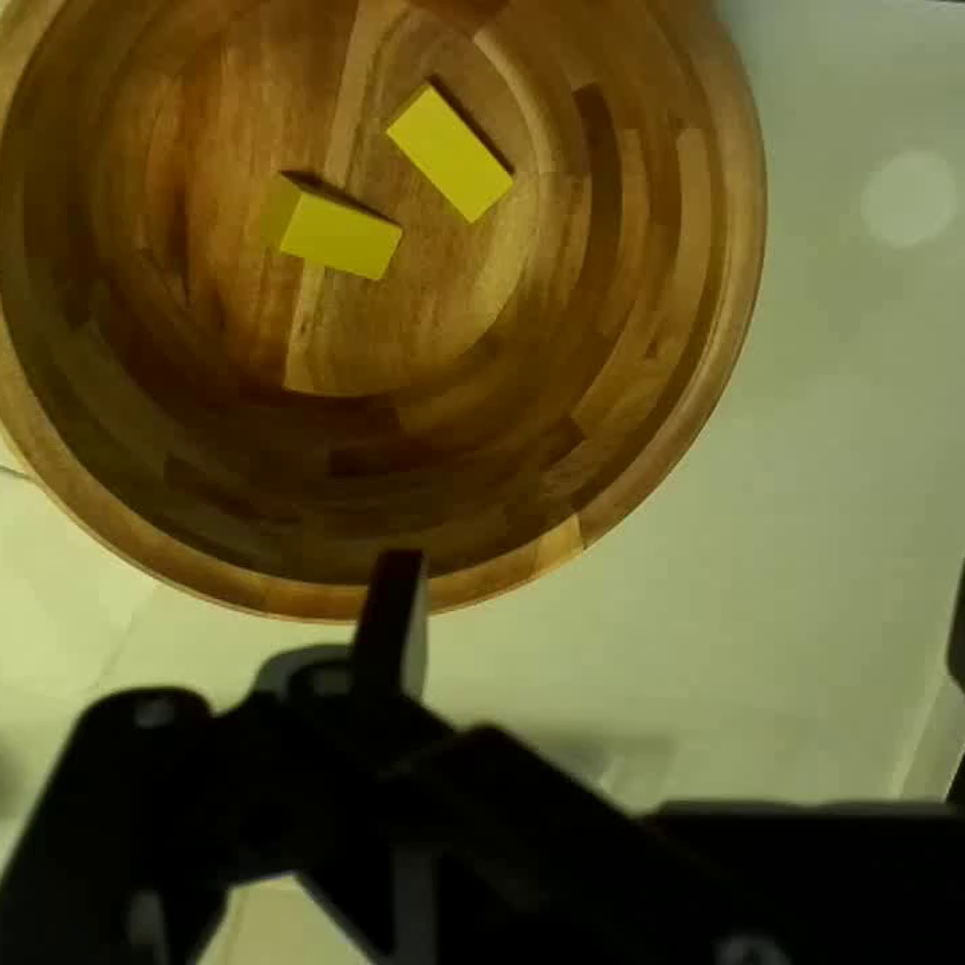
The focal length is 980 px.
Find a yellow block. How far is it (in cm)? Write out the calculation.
Position in the image: (438, 142)
Endpoints: (408, 107), (495, 202)
Size in pixels = √((495 − 408)² + (202 − 107)²) = 129 px
True size ≈ 5.9 cm
Distance = focal length × true size ÷ size in pixels = 980 × 5.9 ÷ 129 = 44.8 cm
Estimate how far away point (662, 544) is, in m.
0.64
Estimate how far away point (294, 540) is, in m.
0.43
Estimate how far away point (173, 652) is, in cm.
57.2
